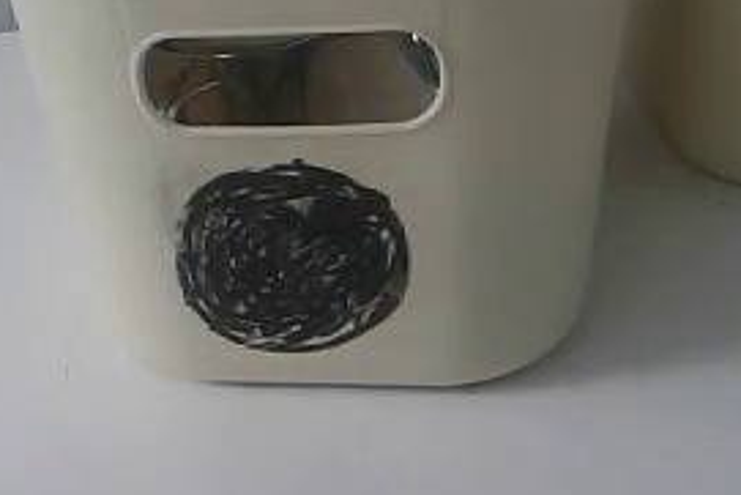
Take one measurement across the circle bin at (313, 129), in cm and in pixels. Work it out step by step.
Real size ≈ 15.9 cm
Edges: (47, 121), (608, 121)
Size in pixels = 608 − 47 = 561 px
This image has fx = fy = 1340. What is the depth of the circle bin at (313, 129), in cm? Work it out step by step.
Depth = focal length × real size / size in pixels = 1340 × 15.9 / 561 = 38.0 cm
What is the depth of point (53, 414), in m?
0.45
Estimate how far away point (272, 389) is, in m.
0.45
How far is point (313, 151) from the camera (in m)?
0.37
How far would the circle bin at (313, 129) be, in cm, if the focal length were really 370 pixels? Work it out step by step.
Depth = focal length × real size / size in pixels = 370 × 15.9 / 561 = 10.5 cm
